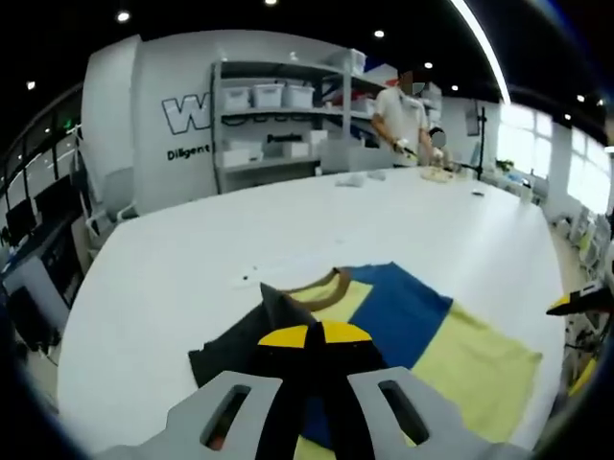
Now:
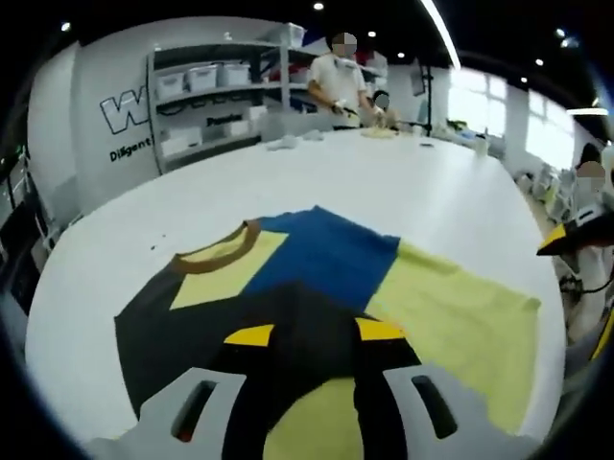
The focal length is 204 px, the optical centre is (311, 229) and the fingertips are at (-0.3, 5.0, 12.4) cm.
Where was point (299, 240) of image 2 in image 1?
[381, 292]
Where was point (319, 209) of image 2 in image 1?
[396, 266]
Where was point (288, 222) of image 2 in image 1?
[371, 275]
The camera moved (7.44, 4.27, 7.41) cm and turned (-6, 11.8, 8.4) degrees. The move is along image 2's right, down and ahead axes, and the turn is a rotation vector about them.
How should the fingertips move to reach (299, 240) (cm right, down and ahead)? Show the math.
In image 1: (381, 292)
Lens distortion: too large to triangulate
Depth by eye ≈ 25.8 cm
Right of the camera = (x − centre x) × depth ÷ focal length = (299 − 311) × 25.8 ÷ 204 = -1.5 cm
Down from the camera = (y − centre y) × depth ÷ focal length = (240 − 229) × 25.8 ÷ 204 = 1.4 cm
Offset = (right, down, depth) − fingertips = (-1.5, 1.4, 25.8) − (-0.3, 5.0, 12.4) = (-1.2, -3.6, 13.4) cm
Between the fingers? no
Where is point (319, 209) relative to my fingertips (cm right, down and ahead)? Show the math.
In image 1: (396, 266)
Lens distortion: too large to triangulate
Depth by eye ≈ 31.9 cm
Right of the camera ≈ 1.4 cm
Down from the camera ≈ -3.2 cm
Offset = (right, down, depth) − fingertips = (1.4, -3.2, 31.9) − (-0.3, 5.0, 12.4) = (1.7, -8.2, 19.5) cm
Between the fingers? no
